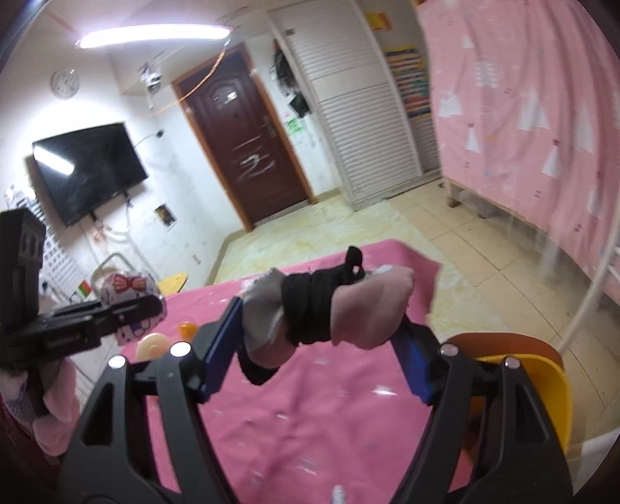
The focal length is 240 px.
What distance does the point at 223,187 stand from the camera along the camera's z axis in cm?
250.9

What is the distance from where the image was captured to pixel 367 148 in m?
1.911

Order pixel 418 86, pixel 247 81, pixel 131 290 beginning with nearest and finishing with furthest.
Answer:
pixel 131 290 < pixel 418 86 < pixel 247 81

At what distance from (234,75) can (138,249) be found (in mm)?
2015

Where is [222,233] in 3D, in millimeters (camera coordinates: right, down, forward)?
(-1127, -137, 2793)

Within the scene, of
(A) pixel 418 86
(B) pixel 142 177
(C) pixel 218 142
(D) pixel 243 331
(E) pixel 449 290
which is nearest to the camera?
(D) pixel 243 331

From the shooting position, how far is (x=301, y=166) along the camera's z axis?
251.0 centimetres

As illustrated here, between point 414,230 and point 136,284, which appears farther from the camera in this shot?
point 414,230

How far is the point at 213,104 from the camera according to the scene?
2127mm

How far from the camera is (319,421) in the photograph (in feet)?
0.549

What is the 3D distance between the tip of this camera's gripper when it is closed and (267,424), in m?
0.149

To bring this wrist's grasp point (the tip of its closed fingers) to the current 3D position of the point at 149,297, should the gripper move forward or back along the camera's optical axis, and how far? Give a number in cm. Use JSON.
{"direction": "forward", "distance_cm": 2.5}

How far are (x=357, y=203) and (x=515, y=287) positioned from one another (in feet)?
5.060

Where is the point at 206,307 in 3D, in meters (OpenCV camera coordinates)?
(-0.193, 0.113, 0.387)

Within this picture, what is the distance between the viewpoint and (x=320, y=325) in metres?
0.097

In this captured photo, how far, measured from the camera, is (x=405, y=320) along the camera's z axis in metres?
0.093

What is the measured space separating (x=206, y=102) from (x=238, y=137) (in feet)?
1.893

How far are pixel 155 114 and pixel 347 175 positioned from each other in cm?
209.3

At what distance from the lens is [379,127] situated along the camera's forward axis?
1.828m

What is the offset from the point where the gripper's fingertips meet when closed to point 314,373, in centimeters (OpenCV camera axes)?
(-0.1, 9.2, 8.5)

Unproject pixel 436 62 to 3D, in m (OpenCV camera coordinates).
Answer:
(0.791, -1.183, 1.053)

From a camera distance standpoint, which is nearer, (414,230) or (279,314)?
(279,314)

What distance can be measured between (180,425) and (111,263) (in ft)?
4.917

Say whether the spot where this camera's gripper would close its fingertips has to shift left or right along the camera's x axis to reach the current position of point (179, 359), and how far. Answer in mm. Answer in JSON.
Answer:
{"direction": "left", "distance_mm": 47}

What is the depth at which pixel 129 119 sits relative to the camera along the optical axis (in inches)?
56.03

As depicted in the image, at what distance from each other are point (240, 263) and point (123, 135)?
1.614 metres

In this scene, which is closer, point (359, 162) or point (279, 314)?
point (279, 314)
